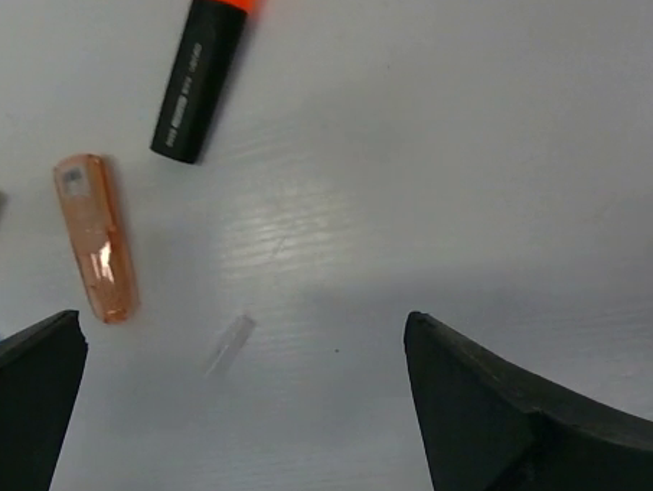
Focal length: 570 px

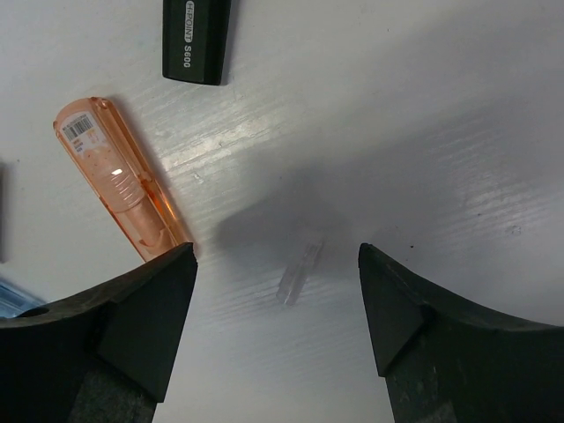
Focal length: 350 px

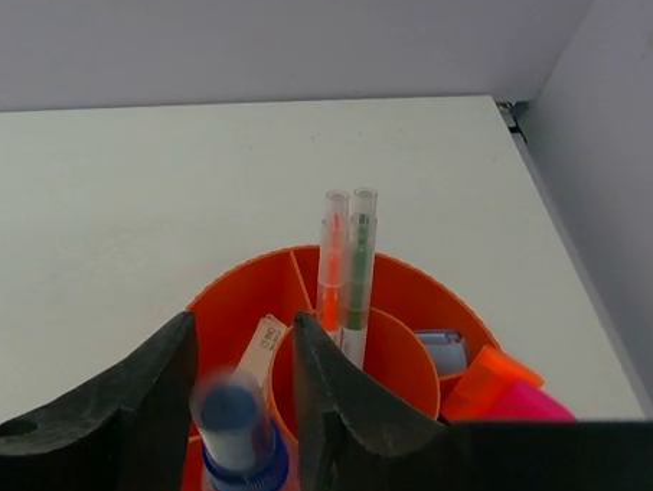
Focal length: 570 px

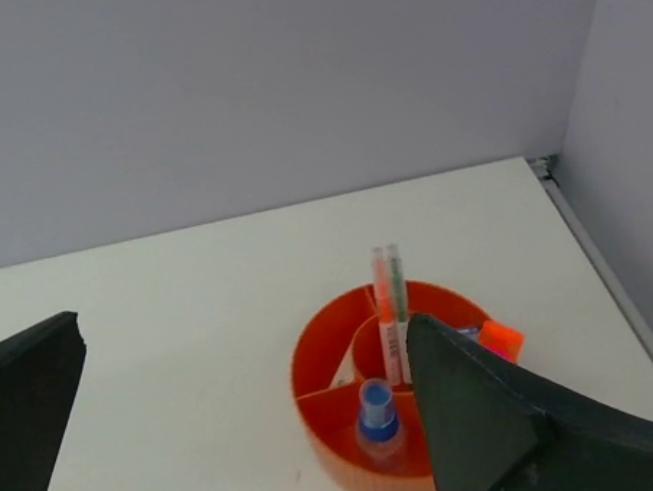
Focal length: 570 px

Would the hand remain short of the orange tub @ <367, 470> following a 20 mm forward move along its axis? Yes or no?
Yes
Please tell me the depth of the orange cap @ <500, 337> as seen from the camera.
Roughly 360 mm
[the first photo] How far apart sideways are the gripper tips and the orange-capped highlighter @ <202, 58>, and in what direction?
23 mm left
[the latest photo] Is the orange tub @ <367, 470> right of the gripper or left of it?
Right
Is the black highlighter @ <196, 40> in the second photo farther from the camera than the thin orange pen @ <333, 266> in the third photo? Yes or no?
No
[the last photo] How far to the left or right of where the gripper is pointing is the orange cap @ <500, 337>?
156 mm right
